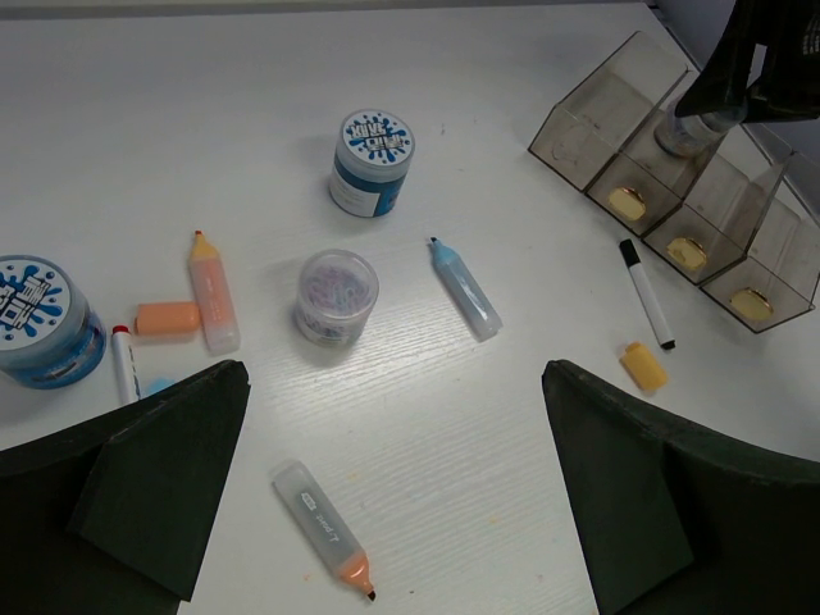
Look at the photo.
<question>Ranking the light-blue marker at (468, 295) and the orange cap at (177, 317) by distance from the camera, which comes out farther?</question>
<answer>the light-blue marker</answer>
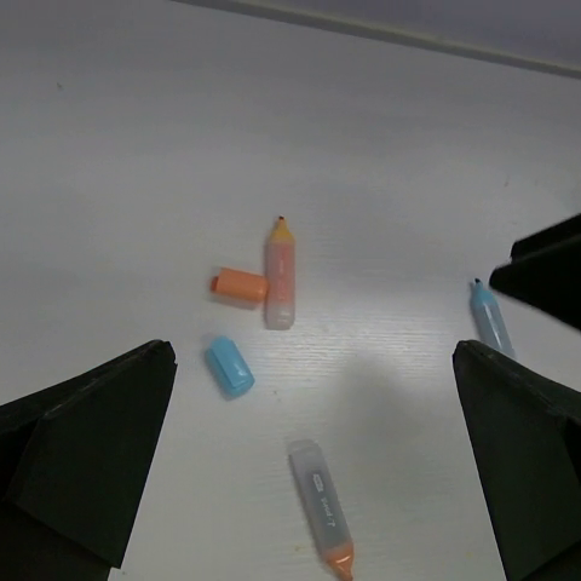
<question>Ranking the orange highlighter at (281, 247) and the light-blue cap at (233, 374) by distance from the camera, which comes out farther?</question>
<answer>the orange highlighter</answer>
